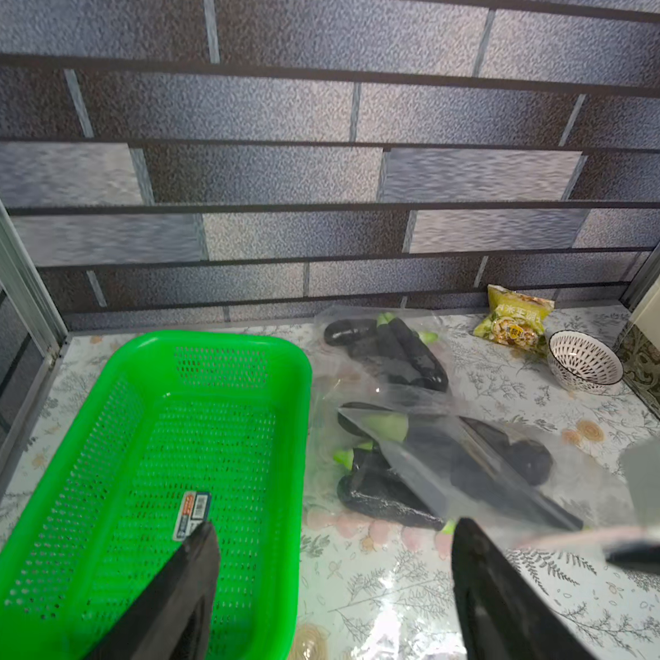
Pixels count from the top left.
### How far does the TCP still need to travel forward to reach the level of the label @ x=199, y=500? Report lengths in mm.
Approx. 262mm.

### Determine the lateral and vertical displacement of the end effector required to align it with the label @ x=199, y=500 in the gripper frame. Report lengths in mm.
The gripper should go 162mm left and 309mm down.

